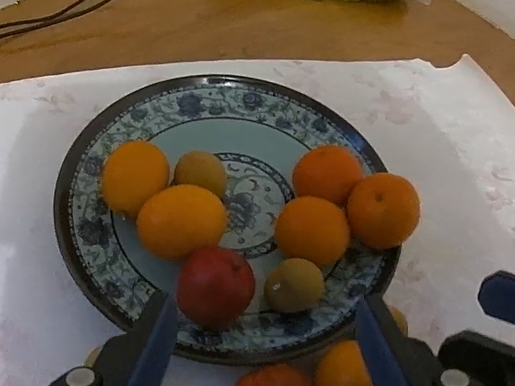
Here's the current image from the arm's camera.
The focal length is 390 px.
Q1. With y measured downward from the top of the image, whose center has the lower y number, the red apple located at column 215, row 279 or the yellowish fruit located at column 204, row 170?
A1. the yellowish fruit

Q2. In a top-to-bottom list of what's in the photo, would the yellowish fruit located at column 204, row 170 be placed after the red apple?
A2. no

